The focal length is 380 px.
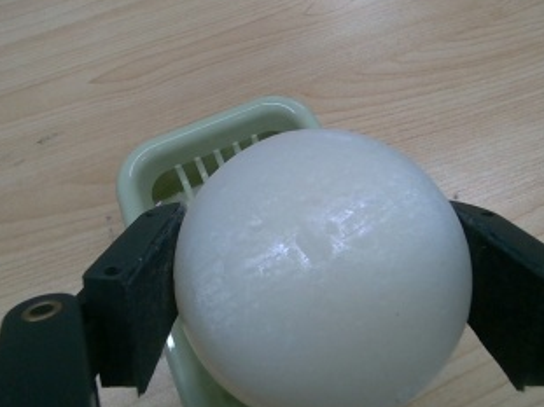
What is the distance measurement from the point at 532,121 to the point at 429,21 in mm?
78

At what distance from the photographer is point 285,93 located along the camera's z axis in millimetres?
196

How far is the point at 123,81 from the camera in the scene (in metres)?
0.200

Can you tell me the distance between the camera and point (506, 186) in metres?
0.175

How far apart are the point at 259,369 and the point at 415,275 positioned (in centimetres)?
3.3

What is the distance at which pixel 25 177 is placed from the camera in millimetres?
180

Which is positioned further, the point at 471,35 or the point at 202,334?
the point at 471,35

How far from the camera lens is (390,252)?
0.070 m

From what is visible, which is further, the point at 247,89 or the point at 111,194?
the point at 247,89

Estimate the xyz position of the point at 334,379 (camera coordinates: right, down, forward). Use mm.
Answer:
(11, 31, 66)

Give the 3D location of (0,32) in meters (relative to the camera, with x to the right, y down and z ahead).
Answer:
(-0.152, -0.096, 0.213)

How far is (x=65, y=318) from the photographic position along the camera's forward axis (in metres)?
0.062

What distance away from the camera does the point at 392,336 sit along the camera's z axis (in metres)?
0.068

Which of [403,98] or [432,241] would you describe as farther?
[403,98]

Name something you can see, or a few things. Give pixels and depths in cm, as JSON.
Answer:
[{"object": "pale green tray", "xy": [205, 152], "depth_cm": 15.8}, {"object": "white ball", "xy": [320, 280], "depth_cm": 6.8}]

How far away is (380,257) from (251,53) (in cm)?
16.7

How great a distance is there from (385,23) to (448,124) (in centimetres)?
7.1

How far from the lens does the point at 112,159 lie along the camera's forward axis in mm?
183
